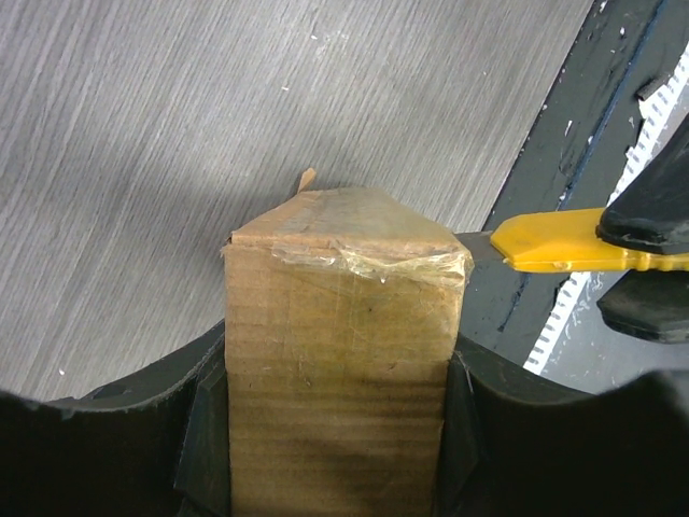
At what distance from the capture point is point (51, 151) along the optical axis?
0.21 meters

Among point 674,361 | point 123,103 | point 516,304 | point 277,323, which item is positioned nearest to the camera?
point 277,323

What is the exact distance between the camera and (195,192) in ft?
0.79

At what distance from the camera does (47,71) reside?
0.20 metres

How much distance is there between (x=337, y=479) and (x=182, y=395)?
45mm

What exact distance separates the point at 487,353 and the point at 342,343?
0.113 ft

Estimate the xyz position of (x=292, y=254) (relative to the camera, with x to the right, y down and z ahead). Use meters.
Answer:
(-0.011, -0.001, 0.085)

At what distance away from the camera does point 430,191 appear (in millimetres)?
296

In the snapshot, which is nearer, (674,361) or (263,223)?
(263,223)

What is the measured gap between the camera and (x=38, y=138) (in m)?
0.21

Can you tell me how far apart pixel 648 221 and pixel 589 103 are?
1.026 feet

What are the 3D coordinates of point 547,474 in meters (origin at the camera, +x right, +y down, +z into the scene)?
(0.025, 0.026, 0.051)

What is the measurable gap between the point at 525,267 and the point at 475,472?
0.05 m

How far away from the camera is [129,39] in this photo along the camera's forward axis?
214 mm

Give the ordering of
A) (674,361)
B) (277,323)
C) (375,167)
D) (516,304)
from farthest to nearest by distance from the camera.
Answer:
(674,361) → (516,304) → (375,167) → (277,323)

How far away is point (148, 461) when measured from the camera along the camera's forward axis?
0.199 feet

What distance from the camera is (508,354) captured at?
1.150ft

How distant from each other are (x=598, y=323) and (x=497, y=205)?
0.553 feet

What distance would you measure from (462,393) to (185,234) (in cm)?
20.2

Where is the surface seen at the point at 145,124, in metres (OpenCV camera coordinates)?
(-0.106, -0.073, 0.224)

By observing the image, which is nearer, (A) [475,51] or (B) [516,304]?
(A) [475,51]

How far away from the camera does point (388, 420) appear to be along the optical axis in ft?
0.31

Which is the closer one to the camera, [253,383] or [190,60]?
[253,383]
